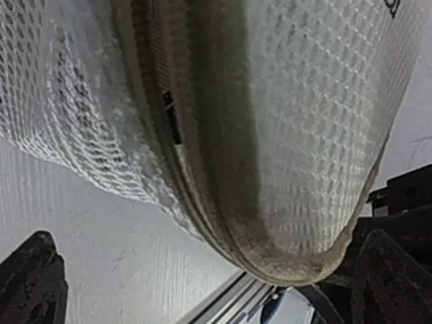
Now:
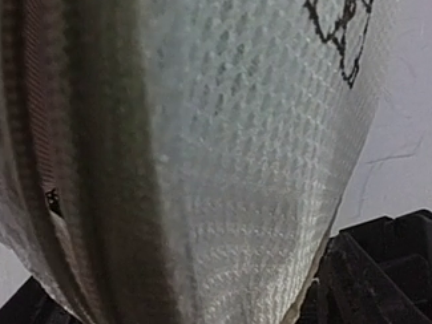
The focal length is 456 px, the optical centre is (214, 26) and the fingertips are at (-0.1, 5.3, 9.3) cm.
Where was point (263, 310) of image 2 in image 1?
[320, 220]
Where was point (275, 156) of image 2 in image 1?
[328, 60]
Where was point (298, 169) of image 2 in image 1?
[348, 79]
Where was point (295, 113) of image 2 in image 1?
[344, 23]
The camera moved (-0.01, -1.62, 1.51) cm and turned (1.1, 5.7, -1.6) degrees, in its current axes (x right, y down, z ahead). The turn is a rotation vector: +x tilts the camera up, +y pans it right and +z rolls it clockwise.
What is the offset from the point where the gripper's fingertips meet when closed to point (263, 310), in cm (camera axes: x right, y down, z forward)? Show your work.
Same point in image 1: (320, 220)
Lens distortion: too large to triangulate
Depth ~ 7.8 cm
Right of the camera ~ 1.0 cm
Down from the camera ~ 5.7 cm
From the fingertips = (right, down, depth) - fingertips = (1.0, 5.7, 7.8) - (-0.1, 5.3, 9.3) = (1.1, 0.4, -1.5) cm
Between the fingers? yes
